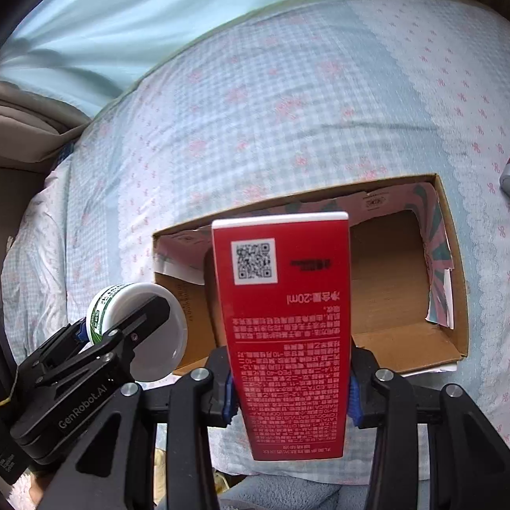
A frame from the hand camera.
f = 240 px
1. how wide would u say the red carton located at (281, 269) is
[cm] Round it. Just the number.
4
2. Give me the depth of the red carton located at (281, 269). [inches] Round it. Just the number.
3
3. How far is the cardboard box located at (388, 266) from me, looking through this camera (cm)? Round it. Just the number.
27
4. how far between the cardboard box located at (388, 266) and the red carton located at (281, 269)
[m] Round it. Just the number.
0.23
